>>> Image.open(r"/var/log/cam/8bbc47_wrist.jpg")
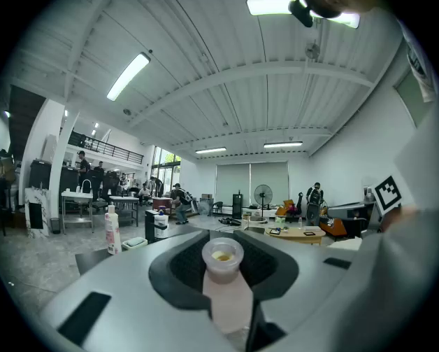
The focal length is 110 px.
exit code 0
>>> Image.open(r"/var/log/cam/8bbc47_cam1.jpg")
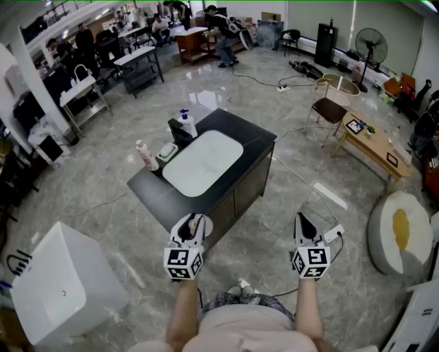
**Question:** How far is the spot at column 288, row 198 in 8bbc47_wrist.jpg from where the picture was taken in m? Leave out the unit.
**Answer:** 4.34

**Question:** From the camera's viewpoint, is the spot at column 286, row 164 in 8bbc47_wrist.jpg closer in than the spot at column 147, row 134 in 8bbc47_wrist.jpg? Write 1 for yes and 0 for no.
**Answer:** 0

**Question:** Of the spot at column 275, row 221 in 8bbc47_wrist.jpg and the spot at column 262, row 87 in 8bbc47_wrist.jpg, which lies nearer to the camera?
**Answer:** spot at column 262, row 87 in 8bbc47_wrist.jpg

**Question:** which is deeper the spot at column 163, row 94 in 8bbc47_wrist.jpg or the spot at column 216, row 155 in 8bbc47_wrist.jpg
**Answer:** spot at column 216, row 155 in 8bbc47_wrist.jpg

